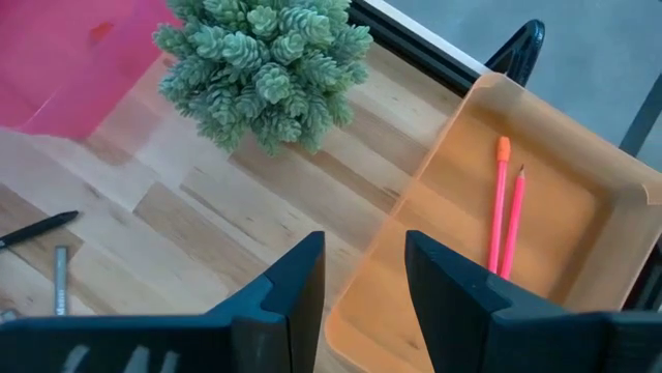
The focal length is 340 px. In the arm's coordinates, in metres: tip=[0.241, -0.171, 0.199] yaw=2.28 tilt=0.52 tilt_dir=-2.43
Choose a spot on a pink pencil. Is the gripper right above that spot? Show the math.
Pink pencil: pixel (515, 210)
Where the gripper would land: (348, 242)
Error right in the image ≈ 0.161 m
Error up in the image ≈ 0.031 m
Image right, in the arm's axes = (cos(yaw), sin(yaw)) = (cos(2.28), sin(2.28)) = (-0.651, 0.759)
Image up, in the arm's axes = (-sin(yaw), cos(yaw)) = (-0.759, -0.651)
Move = error right × image right + error up × image up = 0.161 × (-0.651, 0.759) + 0.031 × (-0.759, -0.651) = (-0.128, 0.102) m
Target = tip + move = (0.241, -0.171) + (-0.128, 0.102) = (0.113, -0.069) m
Length of the move = √((-0.128)² + 0.102²) = 0.164 m
Lined up (within 0.02 m)? 0.164 ≥ 0.02, so no
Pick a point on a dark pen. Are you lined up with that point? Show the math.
Dark pen: pixel (54, 222)
Where the gripper would land: (348, 242)
Error right in the image ≈ -0.270 m
Error up in the image ≈ 0.016 m
Image right, in the arm's axes = (cos(yaw), sin(yaw)) = (cos(2.28), sin(2.28)) = (-0.651, 0.759)
Image up, in the arm's axes = (-sin(yaw), cos(yaw)) = (-0.759, -0.651)
Move = error right × image right + error up × image up = -0.270 × (-0.651, 0.759) + 0.016 × (-0.759, -0.651) = (0.164, -0.215) m
Target = tip + move = (0.241, -0.171) + (0.164, -0.215) = (0.405, -0.386) m
Length of the move = √(0.164² + (-0.215)²) = 0.270 m
Lined up (within 0.02 m)? 0.270 ≥ 0.02, so no
